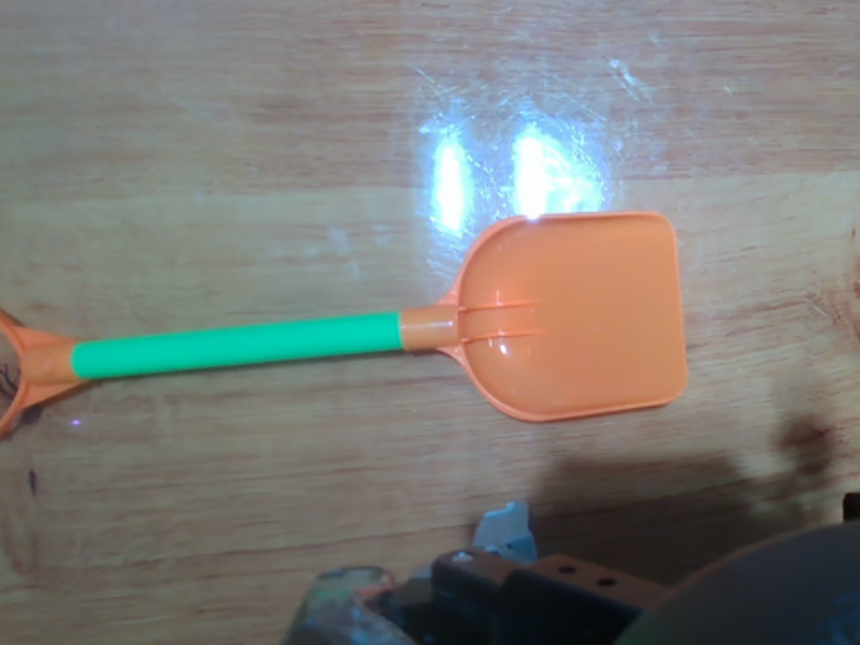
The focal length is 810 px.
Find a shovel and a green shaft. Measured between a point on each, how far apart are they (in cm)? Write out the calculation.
Shovel: pixel (555, 318), depth ≈ 41.0 cm
Green shaft: pixel (363, 333), depth ≈ 39.4 cm
Offset across the image ≈ 9.4 cm
Depth offset = 41.0 - 39.4 = 1.6 cm
Total distance = √(offset across the image² + depth offset²) = √(9.4² + 1.6²) = 9.5 cm
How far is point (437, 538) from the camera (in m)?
0.43
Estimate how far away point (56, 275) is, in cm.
42.8
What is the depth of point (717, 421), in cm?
42.8
